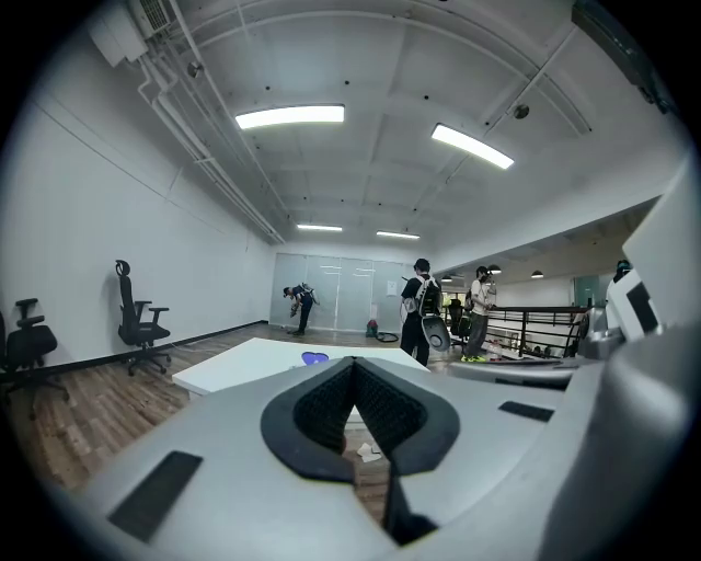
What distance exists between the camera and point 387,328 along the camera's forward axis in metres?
4.98

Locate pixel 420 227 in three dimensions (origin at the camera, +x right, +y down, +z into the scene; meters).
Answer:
(2.259, -1.696, 5.058)

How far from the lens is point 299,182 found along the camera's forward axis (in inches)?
139.88

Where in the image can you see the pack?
(314,358)

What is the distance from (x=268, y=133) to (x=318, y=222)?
3167 millimetres

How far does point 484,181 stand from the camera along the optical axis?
2711mm

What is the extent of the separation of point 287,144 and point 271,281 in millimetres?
3719

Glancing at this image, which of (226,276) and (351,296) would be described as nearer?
(226,276)

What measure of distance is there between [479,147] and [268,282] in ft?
18.01

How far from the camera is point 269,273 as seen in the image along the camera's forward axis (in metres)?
4.82

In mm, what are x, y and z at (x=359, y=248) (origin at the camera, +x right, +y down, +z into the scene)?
(286, -1001, 5275)

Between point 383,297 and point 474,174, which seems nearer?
point 474,174

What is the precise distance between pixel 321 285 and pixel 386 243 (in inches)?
98.69

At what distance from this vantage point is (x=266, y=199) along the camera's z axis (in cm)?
368.5

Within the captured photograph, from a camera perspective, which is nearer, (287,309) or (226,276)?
(226,276)

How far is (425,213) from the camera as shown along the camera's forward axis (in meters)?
4.36

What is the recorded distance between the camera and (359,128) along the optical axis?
214.3cm

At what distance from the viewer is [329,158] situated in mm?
2861
